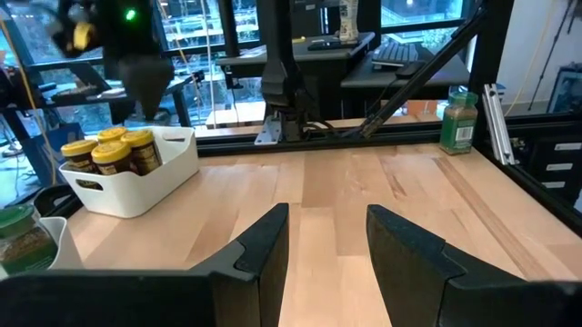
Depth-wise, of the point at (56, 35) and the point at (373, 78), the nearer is the point at (56, 35).
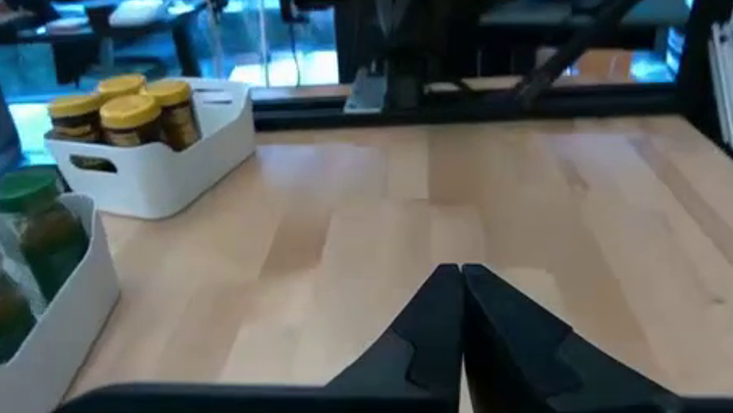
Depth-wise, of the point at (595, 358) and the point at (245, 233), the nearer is the point at (595, 358).
